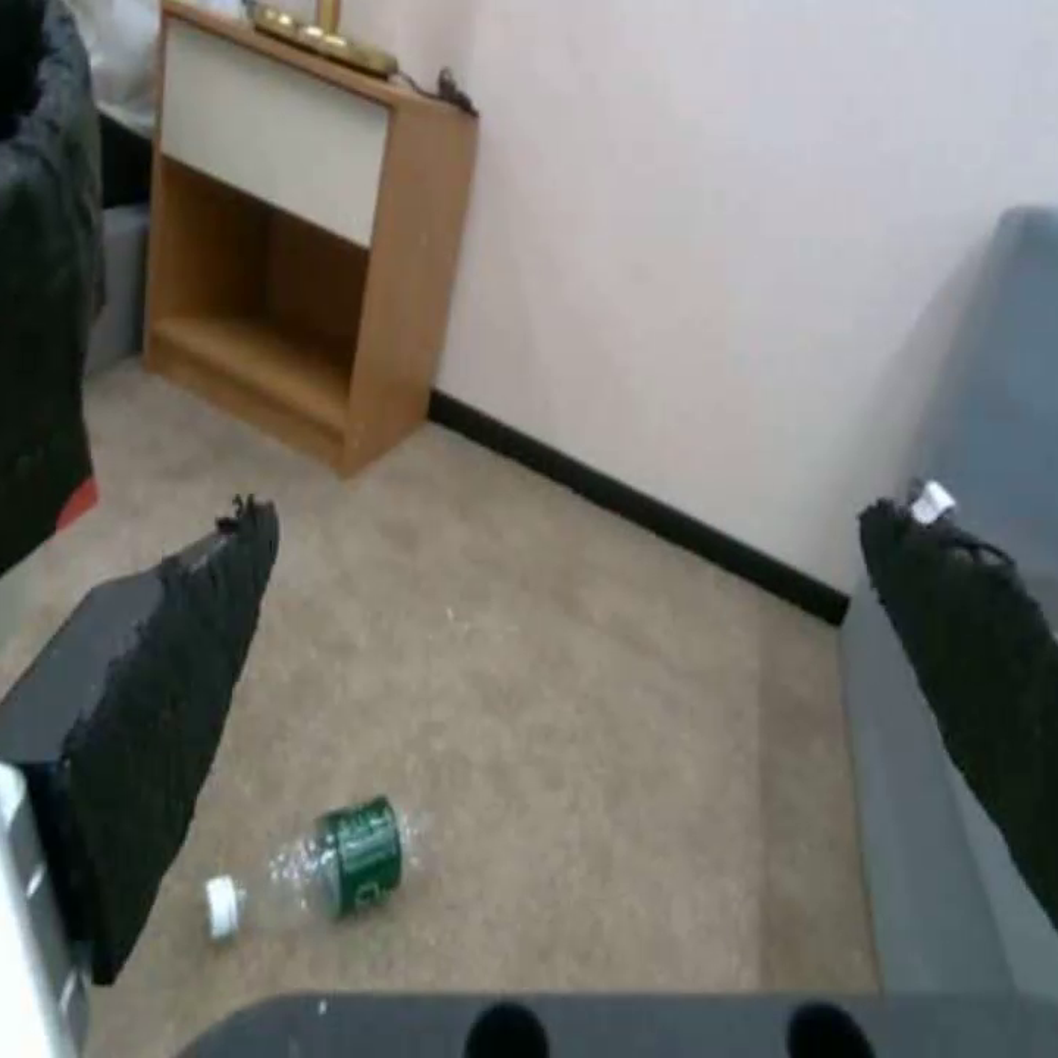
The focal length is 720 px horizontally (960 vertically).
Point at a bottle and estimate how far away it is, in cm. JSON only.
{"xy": [350, 864], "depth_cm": 55.9}
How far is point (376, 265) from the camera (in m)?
1.042
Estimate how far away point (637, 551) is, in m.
1.233
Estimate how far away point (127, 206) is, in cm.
115.6
